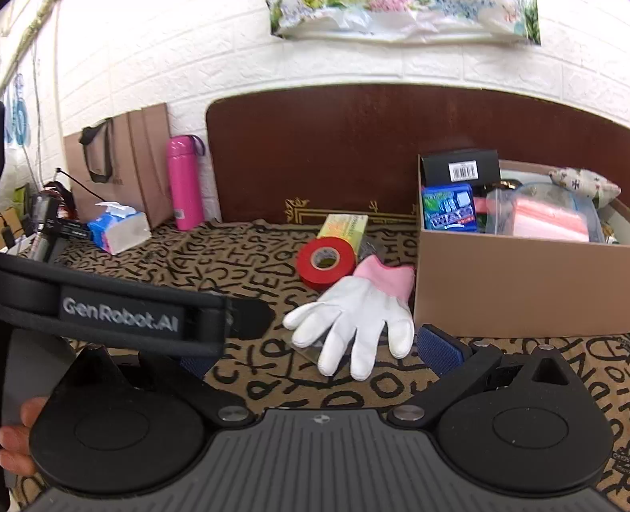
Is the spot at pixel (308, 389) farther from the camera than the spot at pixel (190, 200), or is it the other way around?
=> Probably the spot at pixel (190, 200).
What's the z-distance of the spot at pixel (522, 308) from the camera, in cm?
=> Maybe 23.1 centimeters.
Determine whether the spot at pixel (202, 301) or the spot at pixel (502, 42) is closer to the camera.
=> The spot at pixel (202, 301), I think.
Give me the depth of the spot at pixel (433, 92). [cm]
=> It's about 39.1 centimeters away.
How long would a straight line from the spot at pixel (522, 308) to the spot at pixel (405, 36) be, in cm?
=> Straight line: 41.6 centimeters.
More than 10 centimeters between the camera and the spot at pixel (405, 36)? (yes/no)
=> Yes
